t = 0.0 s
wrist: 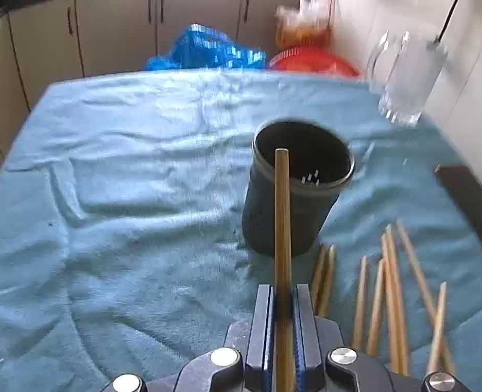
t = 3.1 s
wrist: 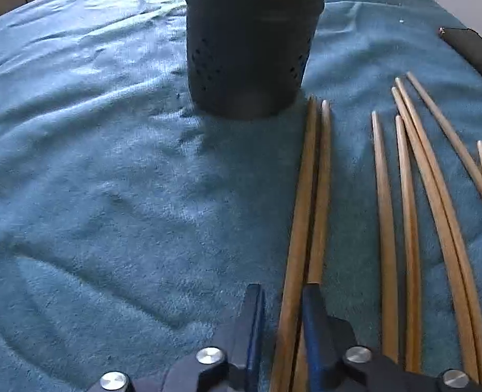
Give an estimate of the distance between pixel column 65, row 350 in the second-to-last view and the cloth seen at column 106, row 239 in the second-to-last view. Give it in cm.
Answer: 11.4 cm.
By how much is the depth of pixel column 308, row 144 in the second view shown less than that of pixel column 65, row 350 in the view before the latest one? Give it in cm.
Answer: 3.3 cm.
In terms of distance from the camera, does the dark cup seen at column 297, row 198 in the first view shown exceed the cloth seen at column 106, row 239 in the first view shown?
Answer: No.
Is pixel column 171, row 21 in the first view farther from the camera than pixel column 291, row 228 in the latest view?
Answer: Yes.
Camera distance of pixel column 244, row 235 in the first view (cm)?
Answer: 30.4 cm.
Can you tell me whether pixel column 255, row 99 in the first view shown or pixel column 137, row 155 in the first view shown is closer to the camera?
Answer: Pixel column 137, row 155 in the first view shown.
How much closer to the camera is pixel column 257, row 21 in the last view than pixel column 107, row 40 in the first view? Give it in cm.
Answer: 108.6 cm.
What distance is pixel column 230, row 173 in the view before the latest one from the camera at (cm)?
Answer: 36.4 cm.
